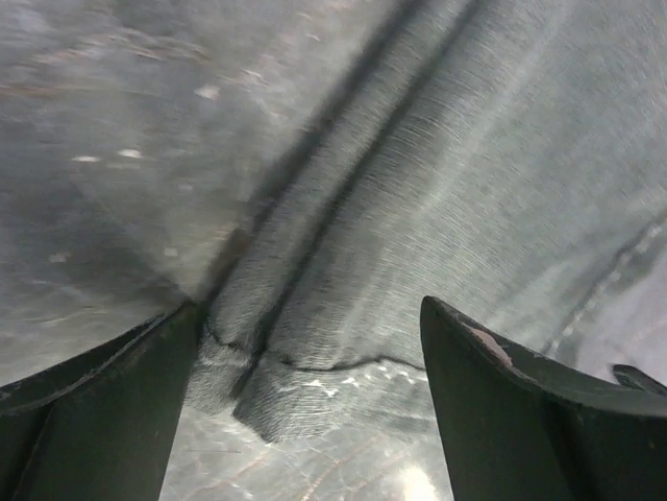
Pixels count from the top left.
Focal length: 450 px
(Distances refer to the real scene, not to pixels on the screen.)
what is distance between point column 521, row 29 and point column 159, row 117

approx. 4.9 inches

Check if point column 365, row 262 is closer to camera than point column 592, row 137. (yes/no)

yes

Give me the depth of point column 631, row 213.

approx. 11.1 inches

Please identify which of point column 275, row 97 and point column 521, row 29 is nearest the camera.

point column 275, row 97

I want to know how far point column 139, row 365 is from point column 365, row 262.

approx. 3.7 inches

